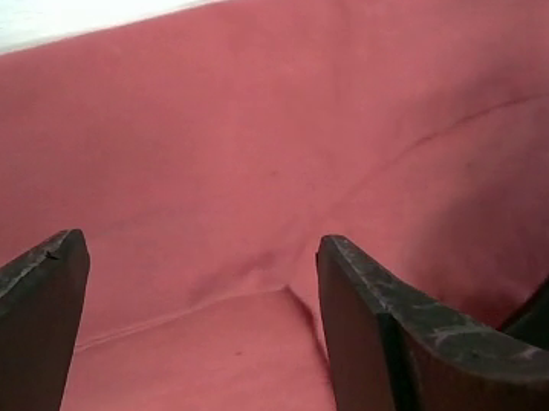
Counting only the direction the gripper points, the cloth located at (438, 109) is ahead of the jaw tips by 11.1 cm.
To bring the tool in line with the cloth located at (438, 109), nudge it right.
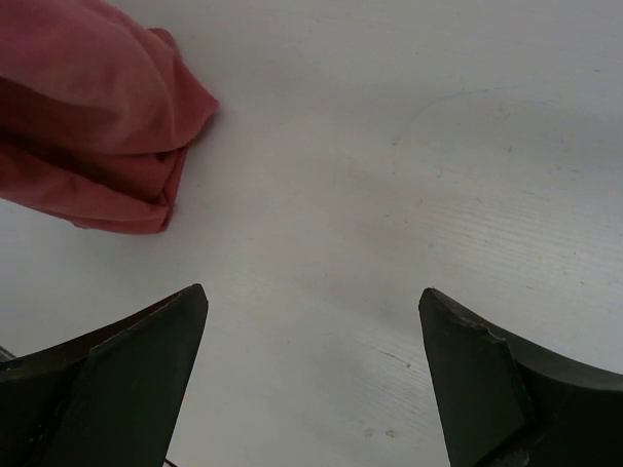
Counting only the direction the gripper points, the rose-red cloth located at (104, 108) is ahead of the jaw tips by 15.7 cm.
To bring the tool in line with the rose-red cloth, nudge it left.
